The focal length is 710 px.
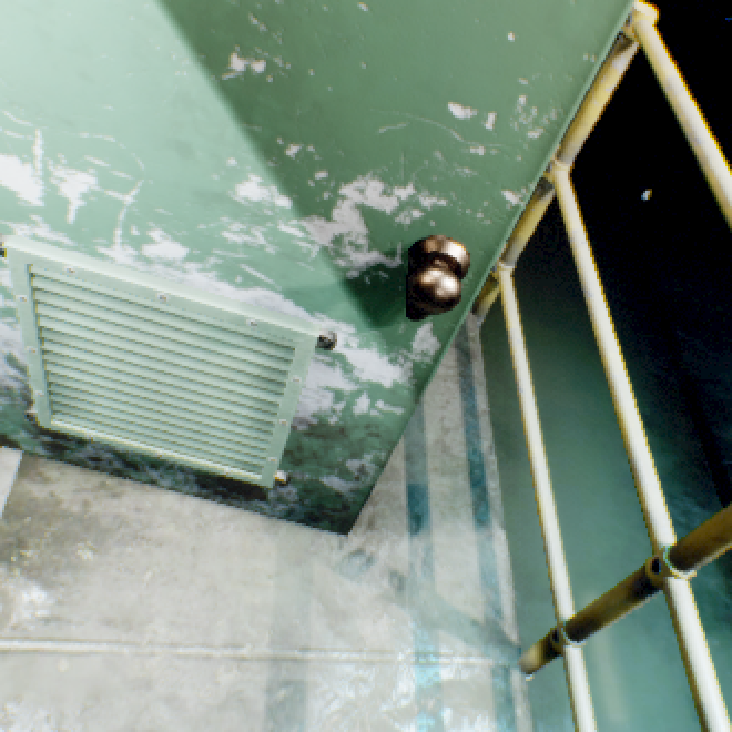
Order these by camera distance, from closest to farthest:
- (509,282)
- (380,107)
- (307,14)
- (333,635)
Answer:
(307,14) < (380,107) < (333,635) < (509,282)

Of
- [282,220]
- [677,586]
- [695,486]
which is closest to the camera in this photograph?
[282,220]

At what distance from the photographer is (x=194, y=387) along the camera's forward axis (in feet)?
5.19

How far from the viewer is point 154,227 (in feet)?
4.09

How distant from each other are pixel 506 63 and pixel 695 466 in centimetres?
348

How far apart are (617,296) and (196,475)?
3.38 meters

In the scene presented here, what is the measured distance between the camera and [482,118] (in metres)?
0.96

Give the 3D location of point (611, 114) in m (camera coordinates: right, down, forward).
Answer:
(2.04, -2.10, 5.61)

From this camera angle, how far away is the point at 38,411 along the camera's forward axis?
176cm

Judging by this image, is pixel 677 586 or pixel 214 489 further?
pixel 214 489

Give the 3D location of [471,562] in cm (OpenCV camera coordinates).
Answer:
(32, 56, 212)

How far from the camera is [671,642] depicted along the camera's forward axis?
3.21 meters

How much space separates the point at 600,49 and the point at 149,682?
5.45 feet

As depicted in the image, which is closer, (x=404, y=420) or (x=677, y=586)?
(x=677, y=586)

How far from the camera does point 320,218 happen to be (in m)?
1.16

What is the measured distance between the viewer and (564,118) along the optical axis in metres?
0.94

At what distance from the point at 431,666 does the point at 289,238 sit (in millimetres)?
1271

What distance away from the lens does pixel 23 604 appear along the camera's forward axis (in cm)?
180

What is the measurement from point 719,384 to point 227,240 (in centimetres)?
365

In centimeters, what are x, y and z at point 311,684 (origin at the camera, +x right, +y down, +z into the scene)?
(-13, 78, 184)

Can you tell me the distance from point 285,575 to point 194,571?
0.24m

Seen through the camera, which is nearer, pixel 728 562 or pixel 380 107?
pixel 380 107

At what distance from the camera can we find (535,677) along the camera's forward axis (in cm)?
299
